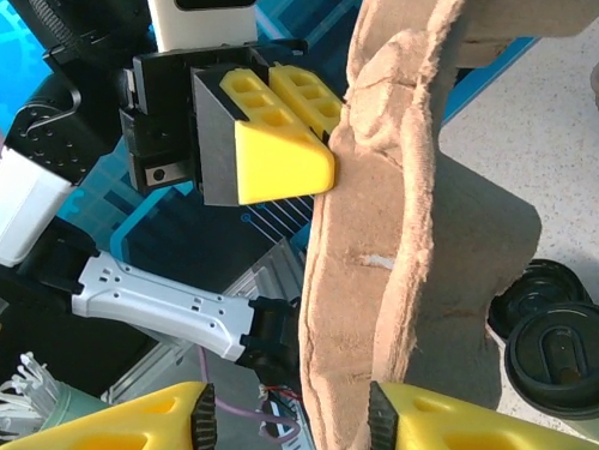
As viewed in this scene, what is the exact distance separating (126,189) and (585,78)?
2.263 feet

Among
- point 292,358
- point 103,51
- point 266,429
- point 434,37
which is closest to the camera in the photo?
point 434,37

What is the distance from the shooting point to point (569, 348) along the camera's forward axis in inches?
13.27

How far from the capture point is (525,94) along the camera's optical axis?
69.5 centimetres

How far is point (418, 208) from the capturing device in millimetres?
93

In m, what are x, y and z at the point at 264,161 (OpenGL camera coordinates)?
(-0.013, 0.024, -0.176)

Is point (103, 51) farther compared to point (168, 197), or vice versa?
point (168, 197)

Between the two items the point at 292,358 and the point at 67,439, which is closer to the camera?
the point at 67,439

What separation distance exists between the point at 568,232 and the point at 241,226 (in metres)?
0.522

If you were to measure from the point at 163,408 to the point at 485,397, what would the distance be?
3.47 inches

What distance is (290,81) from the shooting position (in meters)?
0.200

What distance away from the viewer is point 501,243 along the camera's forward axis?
11.5 centimetres

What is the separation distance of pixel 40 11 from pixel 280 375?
43.4cm

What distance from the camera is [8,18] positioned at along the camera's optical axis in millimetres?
628

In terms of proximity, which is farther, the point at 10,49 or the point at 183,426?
the point at 10,49

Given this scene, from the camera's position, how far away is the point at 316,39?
732mm

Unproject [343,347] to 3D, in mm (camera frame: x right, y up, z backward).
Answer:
(16, -45, -172)

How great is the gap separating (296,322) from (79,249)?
0.845ft

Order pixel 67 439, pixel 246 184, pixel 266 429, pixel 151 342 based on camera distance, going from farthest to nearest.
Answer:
pixel 151 342
pixel 266 429
pixel 246 184
pixel 67 439

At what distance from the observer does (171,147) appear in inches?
8.65

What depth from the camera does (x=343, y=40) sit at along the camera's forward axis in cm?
74.4

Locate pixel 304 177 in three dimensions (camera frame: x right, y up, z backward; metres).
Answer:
(0.002, 0.018, -0.176)

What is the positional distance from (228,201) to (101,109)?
0.153m
